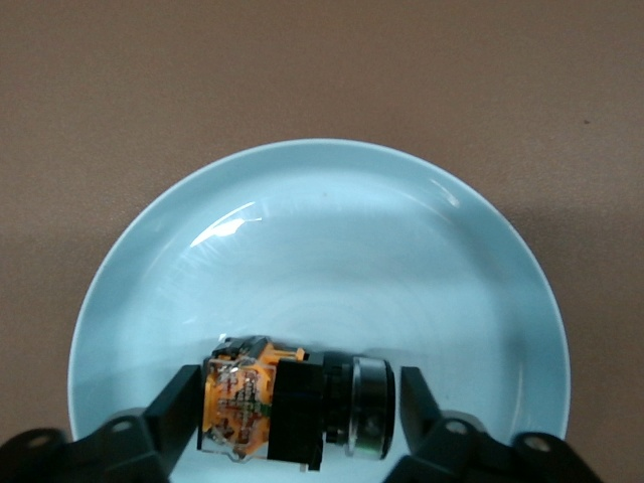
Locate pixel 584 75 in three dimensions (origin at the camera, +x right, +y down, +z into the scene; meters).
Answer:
(0.108, -0.071, 0.161)

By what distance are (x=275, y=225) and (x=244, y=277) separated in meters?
0.02

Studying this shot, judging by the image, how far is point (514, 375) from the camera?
154mm

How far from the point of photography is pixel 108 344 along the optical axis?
0.15 m

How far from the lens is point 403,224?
0.15m

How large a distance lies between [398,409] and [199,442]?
76 millimetres

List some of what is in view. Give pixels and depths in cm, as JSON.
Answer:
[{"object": "orange switch", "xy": [292, 413], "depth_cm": 13.1}]

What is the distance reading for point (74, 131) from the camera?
0.513ft

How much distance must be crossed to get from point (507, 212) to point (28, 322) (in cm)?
20.4

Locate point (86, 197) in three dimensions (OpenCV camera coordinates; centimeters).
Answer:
(-9.8, -2.0, 15.8)

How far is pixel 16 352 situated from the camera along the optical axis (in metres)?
0.16

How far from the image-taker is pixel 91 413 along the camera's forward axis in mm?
145

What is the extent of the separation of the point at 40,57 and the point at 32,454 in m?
0.15

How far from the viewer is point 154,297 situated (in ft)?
0.49

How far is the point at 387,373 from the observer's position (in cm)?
14.2
